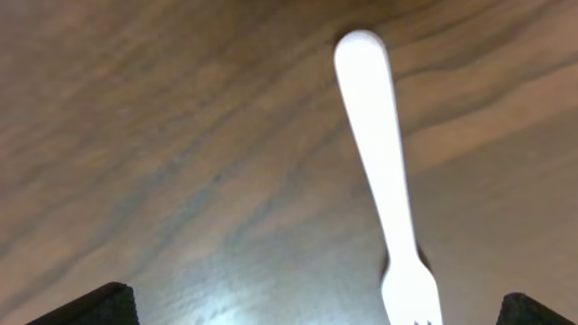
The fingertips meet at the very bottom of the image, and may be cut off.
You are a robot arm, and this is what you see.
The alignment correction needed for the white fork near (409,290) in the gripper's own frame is 0.046 m to the right and 0.062 m down.
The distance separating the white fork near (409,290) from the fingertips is 0.112 m.
